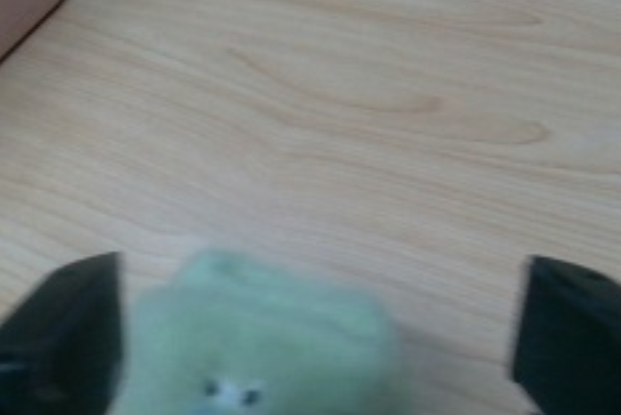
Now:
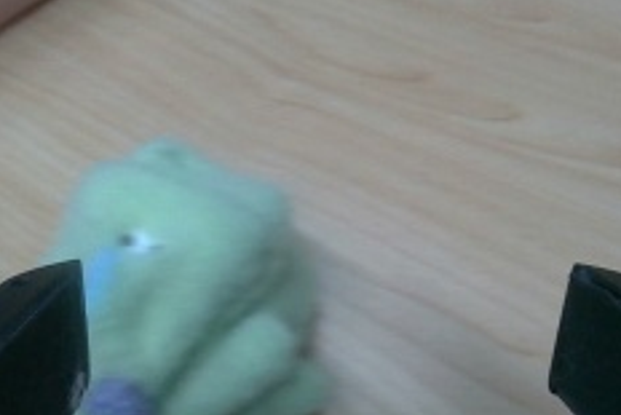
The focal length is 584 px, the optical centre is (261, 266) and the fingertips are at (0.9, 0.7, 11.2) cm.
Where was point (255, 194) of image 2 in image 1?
[352, 312]
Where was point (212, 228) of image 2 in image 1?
[320, 367]
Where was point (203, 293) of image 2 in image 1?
out of view
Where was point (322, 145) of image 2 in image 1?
[352, 201]
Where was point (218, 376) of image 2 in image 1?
out of view
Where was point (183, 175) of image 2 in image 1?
[252, 294]
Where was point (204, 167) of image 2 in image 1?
[266, 274]
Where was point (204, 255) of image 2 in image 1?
[320, 402]
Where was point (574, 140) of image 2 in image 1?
[611, 153]
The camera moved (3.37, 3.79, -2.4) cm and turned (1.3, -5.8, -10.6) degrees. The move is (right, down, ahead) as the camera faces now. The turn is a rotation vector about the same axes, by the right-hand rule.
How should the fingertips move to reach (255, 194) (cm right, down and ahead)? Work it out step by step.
Match in image 1: (352, 312)
Lens distortion: small
Without the rotation = (352, 312) rotated by (-1.3, 5.8, 10.6) degrees = (402, 348)
Disparity in y = 348 - 194 = 154 px
Pixels from centre = 348 - 266 = 82 px
Depth = (focal length * move down - pixels from centre * move ahead) / disparity = (584 * 3.79 - 82 * (-2.4)) / 154 = (2213.36 - (-196.8)) / 154 = 2410.16 / 154 = 15.7 cm
Right of the camera = (x - centre x) * depth / focal length = (255 - 261) * 15.7 / 584 = -0.2 cm
Down from the camera = (y - centre y) * depth / focal length = (194 - 266) * 15.7 / 584 = -1.9 cm
From the fingertips = (right, down, depth) - fingertips = (-0.2, -1.9, 15.7) - (0.9, 0.7, 11.2) = (-1.1, -2.6, 4.5) cm
Would the fingertips close on that exact spot? no
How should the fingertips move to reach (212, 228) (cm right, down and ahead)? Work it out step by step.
Match in image 1: (320, 367)
Lens distortion: small
Without the rotation = (320, 367) rotated by (-1.3, 5.8, 10.6) degrees = (359, 397)
Disparity in y = 397 - 228 = 169 px
Pixels from centre = 397 - 266 = 131 px
Depth = (focal length * move down - pixels from centre * move ahead) / disparity = (584 * 3.79 - 131 * (-2.4)) / 169 = (2213.36 - (-314.4)) / 169 = 2527.76 / 169 = 15.0 cm
Right of the camera = (x - centre x) * depth / focal length = (212 - 261) * 15.0 / 584 = -1.3 cm
Down from the camera = (y - centre y) * depth / focal length = (228 - 266) * 15.0 / 584 = -1.0 cm
From the fingertips = (right, down, depth) - fingertips = (-1.3, -1.0, 15.0) - (0.9, 0.7, 11.2) = (-2.2, -1.7, 3.8) cm
Would the fingertips close on that exact spot? no
